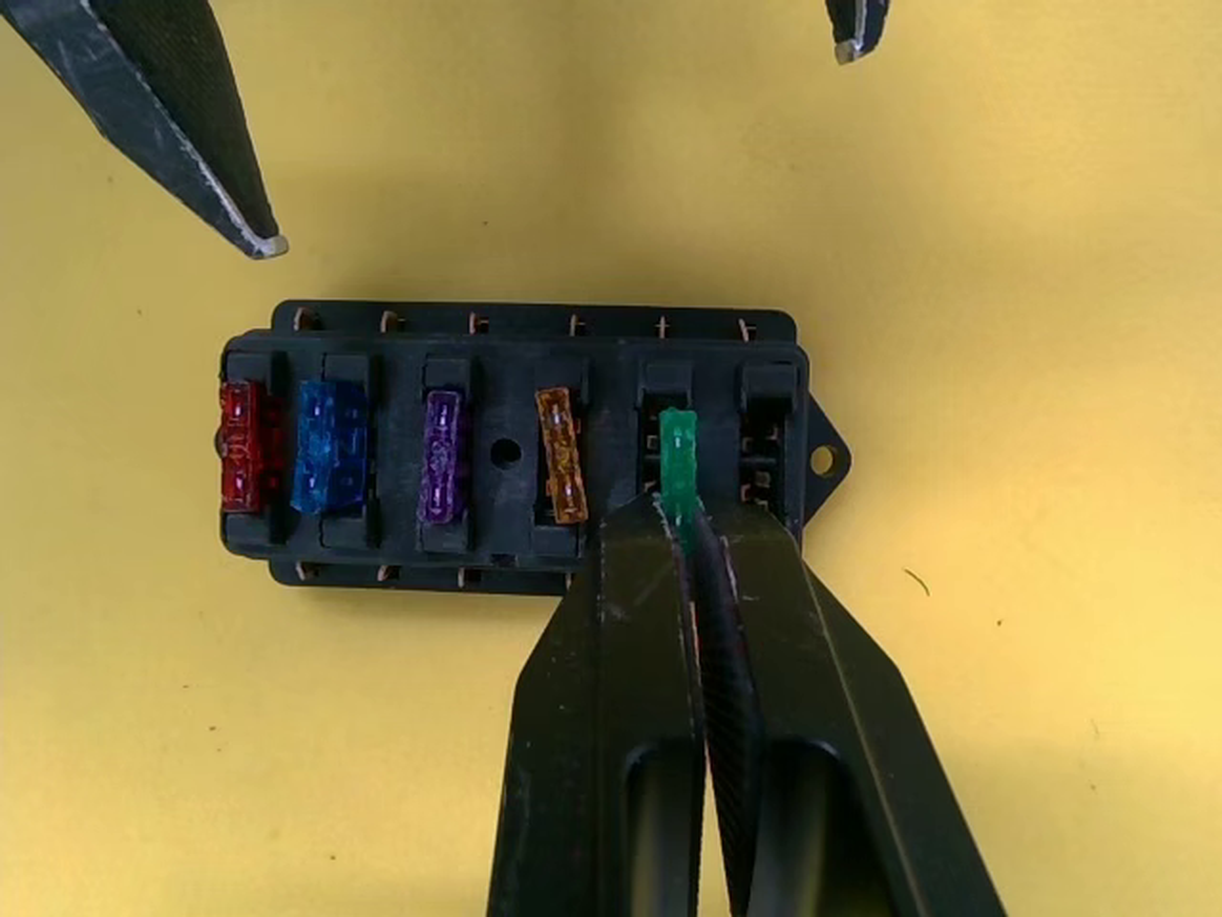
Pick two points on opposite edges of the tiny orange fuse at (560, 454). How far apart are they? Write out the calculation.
Real size: about 2.2 cm
Endpoints: (551, 388), (571, 522)
Apparent size = sqrt((571 - 551)^2 + (522 - 388)^2) = 135 px
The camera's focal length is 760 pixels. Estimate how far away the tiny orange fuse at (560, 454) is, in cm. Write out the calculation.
Distance from the camera = focal length * real size / apparent size = 760 * 2.2 / 135 = 12.4 cm
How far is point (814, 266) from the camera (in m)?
0.138
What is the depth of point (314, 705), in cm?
14.0
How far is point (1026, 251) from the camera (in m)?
0.135
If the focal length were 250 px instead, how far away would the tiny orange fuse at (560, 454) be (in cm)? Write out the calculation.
Distance from the camera = focal length * real size / apparent size = 250 * 2.2 / 135 = 4.1 cm
